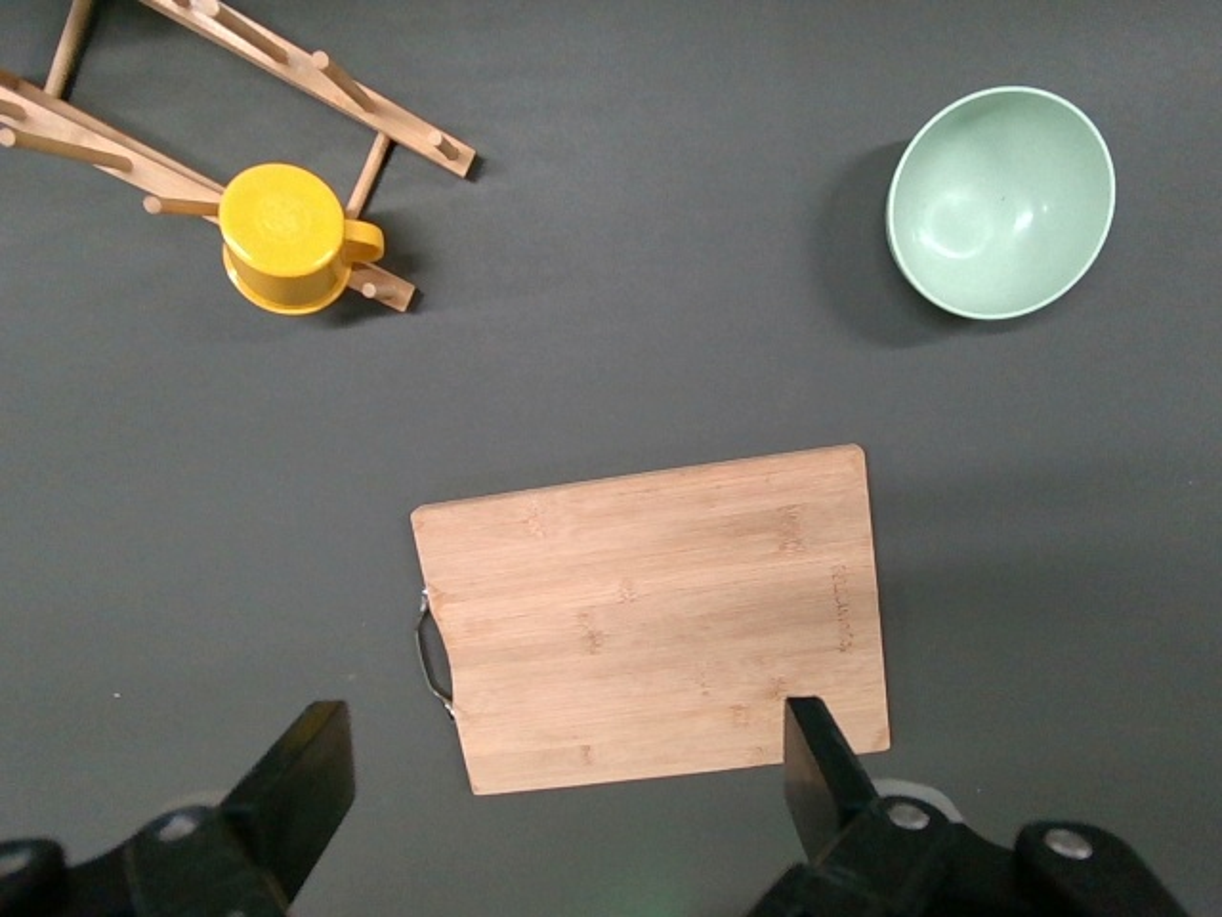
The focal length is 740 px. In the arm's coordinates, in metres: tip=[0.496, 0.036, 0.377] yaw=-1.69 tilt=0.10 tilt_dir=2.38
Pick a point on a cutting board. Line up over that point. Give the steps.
Cutting board: at (634, 621)
Going straight down, the gripper lands at: (635, 462)
Gap right in the image: about -0.002 m
Gap up in the image: about -0.118 m
Image right, in the arm's axes = (cos(yaw), sin(yaw)) = (cos(-1.69), sin(-1.69)) = (-0.119, -0.993)
Image up, in the arm's axes = (-sin(yaw), cos(yaw)) = (0.993, -0.119)
Move = gap right * image right + gap up * image up = -0.002 * (-0.119, -0.993) + (-0.118) * (0.993, -0.119) = (-0.117, 0.016) m
New position = tip + move = (0.496, 0.036) + (-0.117, 0.016) = (0.379, 0.052) m
Length of the move = sqrt((-0.117)^2 + 0.016^2) = 0.118 m
Lined up before the move (within 0.02 m)? 0.118 >= 0.02, so no
